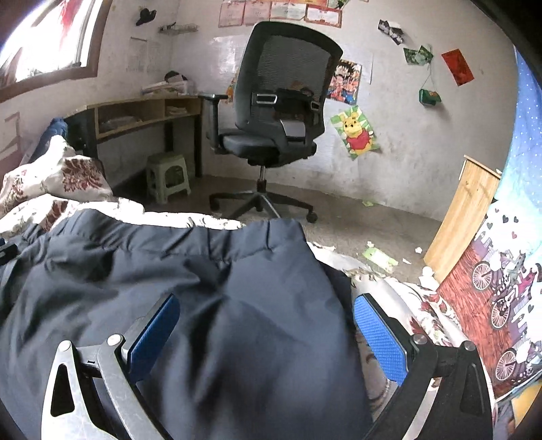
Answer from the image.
How far is the surface at (250, 172) from the surface at (245, 79)? Reply in plain English.
They're about 1.085 m apart.
Give me the depth of the surface at (202, 292). Reply in plain English.
About 0.150 m.
What distance is there between the surface at (202, 292) and the surface at (379, 300)? Reply in plain English.
Around 0.193 m, point to point.
What distance separates the surface at (295, 272) from the camera? Reply in plain English.
Around 0.163 m.
Of the two, the surface at (250, 172) and the surface at (179, 287), which one is farther back? Reply in plain English.
The farther one is the surface at (250, 172).
